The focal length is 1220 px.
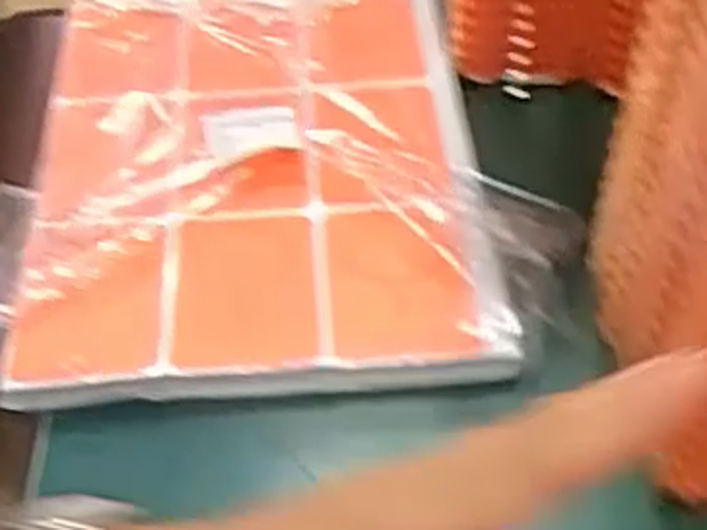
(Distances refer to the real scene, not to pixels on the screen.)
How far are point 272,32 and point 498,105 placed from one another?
5.82 inches

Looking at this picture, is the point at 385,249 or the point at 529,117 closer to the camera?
the point at 385,249

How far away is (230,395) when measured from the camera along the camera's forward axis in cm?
55.3

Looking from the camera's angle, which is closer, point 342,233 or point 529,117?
point 342,233

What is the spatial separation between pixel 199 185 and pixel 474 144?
7.18 inches

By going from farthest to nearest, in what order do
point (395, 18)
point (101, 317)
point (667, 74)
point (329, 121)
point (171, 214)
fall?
1. point (395, 18)
2. point (329, 121)
3. point (171, 214)
4. point (101, 317)
5. point (667, 74)

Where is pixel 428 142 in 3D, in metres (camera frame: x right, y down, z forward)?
(0.041, -0.067, 0.673)

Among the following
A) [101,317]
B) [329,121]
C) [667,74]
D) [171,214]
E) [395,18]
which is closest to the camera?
[667,74]

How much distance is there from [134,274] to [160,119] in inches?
5.35

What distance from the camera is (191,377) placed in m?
0.55

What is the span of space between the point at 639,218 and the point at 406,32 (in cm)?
28.4

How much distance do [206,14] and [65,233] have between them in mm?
220

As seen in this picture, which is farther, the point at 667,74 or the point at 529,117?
the point at 529,117

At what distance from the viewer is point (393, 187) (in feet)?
2.08

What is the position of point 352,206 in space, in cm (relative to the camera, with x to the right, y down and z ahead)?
(-0.1, -3.0, 63.8)

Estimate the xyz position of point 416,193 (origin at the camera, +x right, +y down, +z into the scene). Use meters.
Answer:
(0.032, -0.037, 0.629)

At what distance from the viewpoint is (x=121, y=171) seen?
0.65 meters

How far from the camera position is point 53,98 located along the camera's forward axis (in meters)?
0.72

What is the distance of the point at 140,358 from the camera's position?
546 mm

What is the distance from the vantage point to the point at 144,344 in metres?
0.55

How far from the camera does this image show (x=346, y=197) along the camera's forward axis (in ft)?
2.10

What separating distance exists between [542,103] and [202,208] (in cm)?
22.4

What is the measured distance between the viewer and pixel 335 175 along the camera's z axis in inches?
25.50
